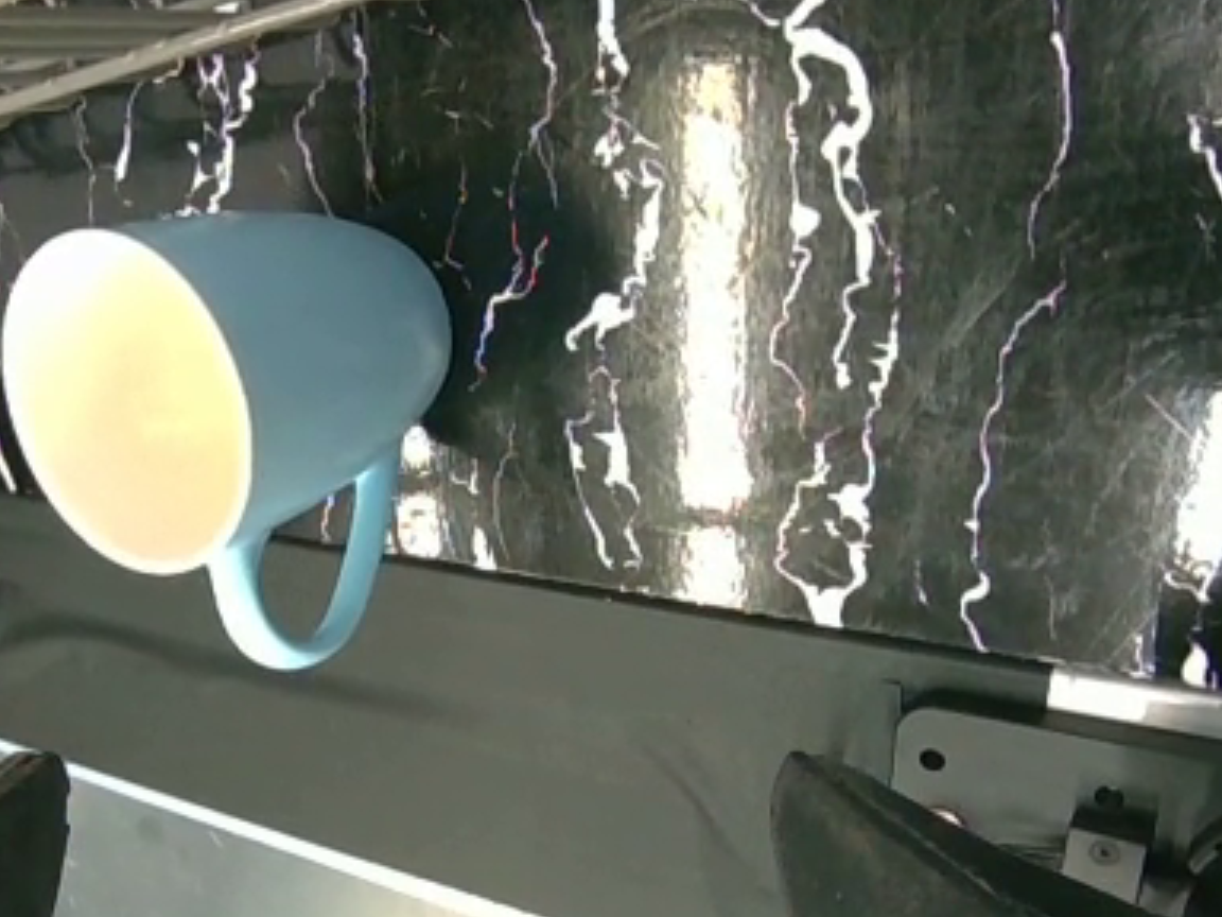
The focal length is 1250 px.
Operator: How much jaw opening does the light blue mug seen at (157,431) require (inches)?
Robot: The light blue mug seen at (157,431): about 4.3 in.
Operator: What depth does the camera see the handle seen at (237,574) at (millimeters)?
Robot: That's 306 mm.
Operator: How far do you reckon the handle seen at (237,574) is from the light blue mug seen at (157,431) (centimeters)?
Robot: I'd say 5.2 cm.
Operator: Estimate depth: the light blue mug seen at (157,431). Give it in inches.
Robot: Its depth is about 13.0 in.
